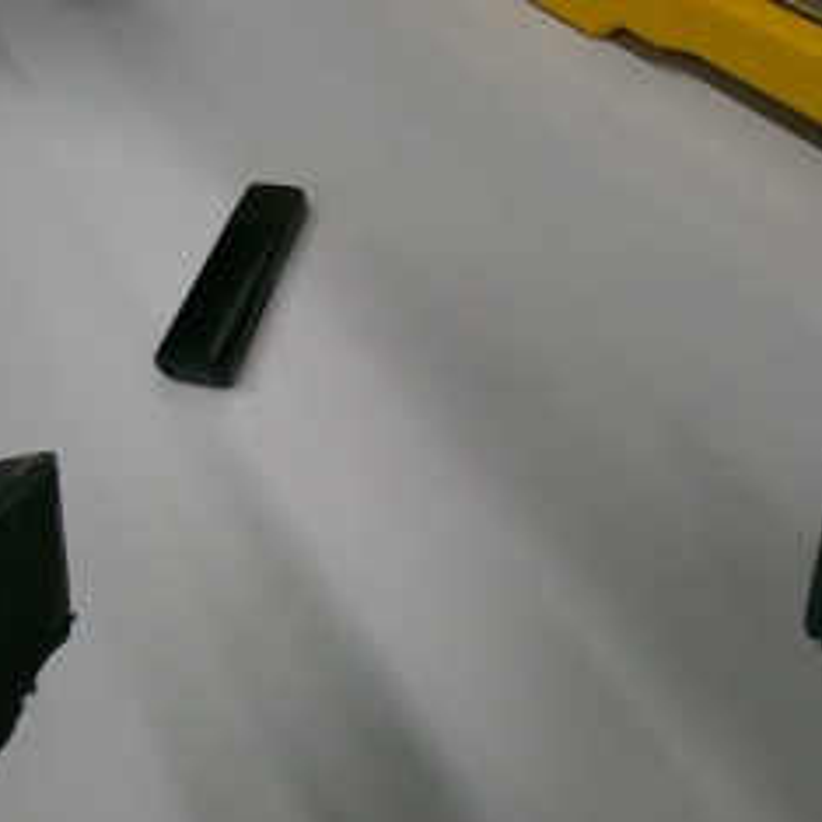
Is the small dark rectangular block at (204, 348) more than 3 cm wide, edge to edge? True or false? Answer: false
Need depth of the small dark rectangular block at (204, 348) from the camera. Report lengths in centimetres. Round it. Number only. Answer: 17
